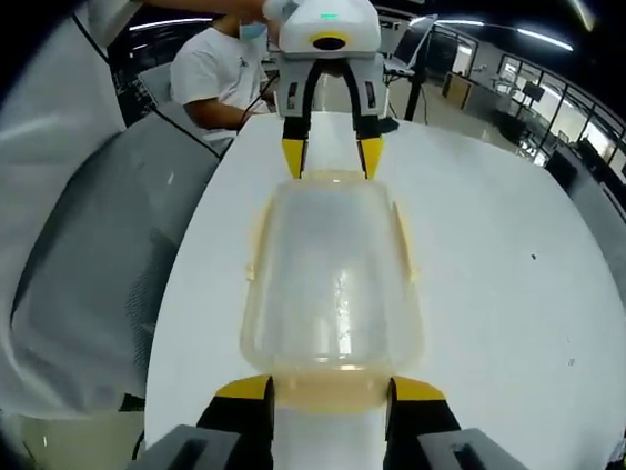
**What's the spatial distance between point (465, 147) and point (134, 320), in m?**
Approximately 0.818 m.

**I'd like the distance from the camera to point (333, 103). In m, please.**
It's roughly 2.675 m from the lens.

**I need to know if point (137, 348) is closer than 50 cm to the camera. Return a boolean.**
true

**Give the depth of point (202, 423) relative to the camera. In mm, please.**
About 54 mm.

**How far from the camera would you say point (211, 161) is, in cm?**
Close to 42.2 cm.

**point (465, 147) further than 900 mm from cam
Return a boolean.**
false

